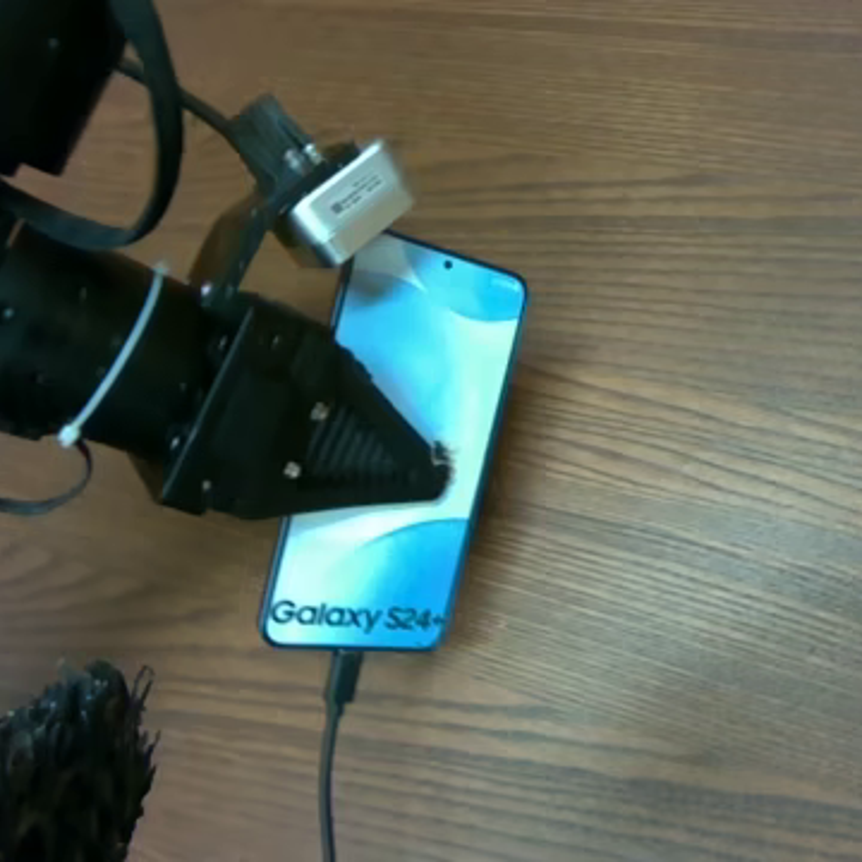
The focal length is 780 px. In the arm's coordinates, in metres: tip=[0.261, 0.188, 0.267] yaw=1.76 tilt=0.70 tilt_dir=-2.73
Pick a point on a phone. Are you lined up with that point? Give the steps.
Phone: pixel (432, 307)
Spot straight below the gripper: (649, 651)
Offset right in the picture ≈ -0.075 m
Offset up in the picture ≈ 0.130 m
Picture right, in the arm's axes = (cos(yaw), sin(yaw)) = (cos(1.76), sin(1.76)) = (-0.188, 0.982)
Picture up, in the arm's axes = (-sin(yaw), cos(yaw)) = (-0.982, -0.188)
Move = offset right · picture right + offset up · picture up = -0.075 · (-0.188, 0.982) + 0.130 · (-0.982, -0.188) = (-0.114, -0.098) m
Goal = tip + move = (0.261, 0.188) + (-0.114, -0.098) = (0.147, 0.090) m
Length of the move = √((-0.114)² + (-0.098)²) = 0.150 m
Lined up (within 0.02 m)? 0.150 ≥ 0.02, so no
